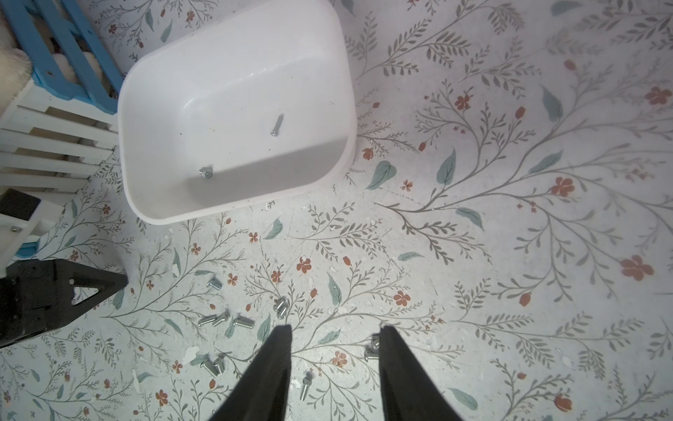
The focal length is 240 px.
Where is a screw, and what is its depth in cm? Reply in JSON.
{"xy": [307, 379], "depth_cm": 25.0}
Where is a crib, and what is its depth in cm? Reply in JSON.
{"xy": [59, 119], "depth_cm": 26.6}
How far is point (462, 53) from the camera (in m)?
0.223
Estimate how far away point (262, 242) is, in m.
0.274
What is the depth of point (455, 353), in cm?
21.7
